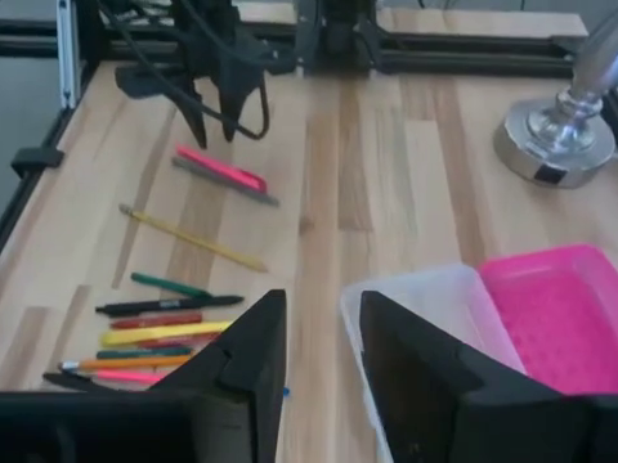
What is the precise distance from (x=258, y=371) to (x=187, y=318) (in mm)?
355

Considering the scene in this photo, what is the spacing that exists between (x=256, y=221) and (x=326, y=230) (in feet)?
0.257

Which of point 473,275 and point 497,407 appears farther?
point 473,275

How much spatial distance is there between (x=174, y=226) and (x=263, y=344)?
1.351 feet

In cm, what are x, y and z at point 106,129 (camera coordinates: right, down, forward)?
(-27.1, -13.7, 54.2)

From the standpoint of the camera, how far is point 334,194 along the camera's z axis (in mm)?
494

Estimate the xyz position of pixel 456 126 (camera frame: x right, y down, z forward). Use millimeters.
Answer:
(195, -139, 567)

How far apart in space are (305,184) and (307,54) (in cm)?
23.3

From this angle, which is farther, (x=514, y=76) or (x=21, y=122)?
(x=21, y=122)

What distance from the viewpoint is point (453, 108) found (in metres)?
0.589

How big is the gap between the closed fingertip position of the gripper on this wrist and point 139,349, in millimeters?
324

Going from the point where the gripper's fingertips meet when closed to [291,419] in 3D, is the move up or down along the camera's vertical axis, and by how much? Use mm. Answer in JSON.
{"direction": "down", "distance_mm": 142}

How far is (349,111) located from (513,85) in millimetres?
248

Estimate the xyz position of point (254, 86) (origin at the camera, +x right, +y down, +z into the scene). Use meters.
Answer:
(-0.059, -0.155, 0.445)

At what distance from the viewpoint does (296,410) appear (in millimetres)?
359

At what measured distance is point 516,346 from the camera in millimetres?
399

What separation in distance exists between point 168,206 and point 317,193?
0.174 m

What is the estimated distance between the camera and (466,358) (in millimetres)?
70

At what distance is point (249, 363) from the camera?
66 mm

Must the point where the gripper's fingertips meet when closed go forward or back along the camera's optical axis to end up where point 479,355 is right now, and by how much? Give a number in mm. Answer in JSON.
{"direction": "back", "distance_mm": 37}

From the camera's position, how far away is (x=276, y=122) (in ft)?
1.838

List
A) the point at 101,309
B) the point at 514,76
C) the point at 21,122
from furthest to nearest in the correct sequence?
the point at 21,122, the point at 514,76, the point at 101,309

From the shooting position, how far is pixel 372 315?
3.68 inches

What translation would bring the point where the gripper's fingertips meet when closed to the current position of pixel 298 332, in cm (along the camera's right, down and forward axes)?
(-1.5, 7.7, 28.9)

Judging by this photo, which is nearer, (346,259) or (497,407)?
(497,407)

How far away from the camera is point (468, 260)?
0.452m

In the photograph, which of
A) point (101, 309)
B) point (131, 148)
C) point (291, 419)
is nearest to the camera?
point (291, 419)
